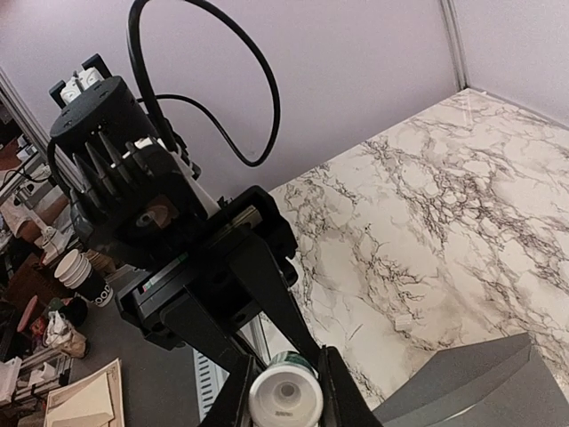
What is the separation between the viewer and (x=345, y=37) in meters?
0.617

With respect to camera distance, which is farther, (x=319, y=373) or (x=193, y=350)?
(x=193, y=350)

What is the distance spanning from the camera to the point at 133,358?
49.7 centimetres

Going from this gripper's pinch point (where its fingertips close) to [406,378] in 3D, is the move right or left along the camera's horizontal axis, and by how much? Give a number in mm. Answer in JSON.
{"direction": "right", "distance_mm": 148}

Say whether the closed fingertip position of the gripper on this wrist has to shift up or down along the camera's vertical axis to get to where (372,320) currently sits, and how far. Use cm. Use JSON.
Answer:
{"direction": "down", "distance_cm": 9.1}

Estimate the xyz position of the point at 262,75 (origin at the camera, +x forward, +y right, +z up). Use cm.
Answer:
(62.5, -3.1, 29.7)

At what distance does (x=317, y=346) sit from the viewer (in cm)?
12.3

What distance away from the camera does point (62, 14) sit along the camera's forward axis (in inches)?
17.06

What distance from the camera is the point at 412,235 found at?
1.453 feet

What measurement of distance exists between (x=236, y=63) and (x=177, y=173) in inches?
23.60

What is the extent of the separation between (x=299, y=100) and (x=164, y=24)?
345 millimetres

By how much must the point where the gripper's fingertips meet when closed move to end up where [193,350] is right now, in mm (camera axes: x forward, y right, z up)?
(366, -140, -179)

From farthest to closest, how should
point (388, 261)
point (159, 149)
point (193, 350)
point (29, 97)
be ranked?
point (29, 97), point (193, 350), point (388, 261), point (159, 149)

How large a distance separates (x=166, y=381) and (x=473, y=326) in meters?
0.461

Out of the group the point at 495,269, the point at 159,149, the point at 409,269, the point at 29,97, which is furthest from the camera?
the point at 29,97

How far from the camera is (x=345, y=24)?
0.599 m

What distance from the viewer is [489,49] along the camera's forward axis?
0.559 metres

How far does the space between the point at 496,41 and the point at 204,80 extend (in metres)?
0.694

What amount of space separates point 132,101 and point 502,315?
42.4 centimetres

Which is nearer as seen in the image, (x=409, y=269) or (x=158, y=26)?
(x=409, y=269)

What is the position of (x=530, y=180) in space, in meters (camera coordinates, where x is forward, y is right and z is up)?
(0.393, 0.428, 0.053)

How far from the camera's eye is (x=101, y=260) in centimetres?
72.2

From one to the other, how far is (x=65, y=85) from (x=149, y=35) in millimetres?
263

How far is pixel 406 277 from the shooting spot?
15.55 inches

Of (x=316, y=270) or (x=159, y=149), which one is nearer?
(x=159, y=149)

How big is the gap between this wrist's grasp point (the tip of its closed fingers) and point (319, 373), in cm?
1.4

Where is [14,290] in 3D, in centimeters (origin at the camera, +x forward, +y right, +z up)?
(212.2, -251.7, -75.7)
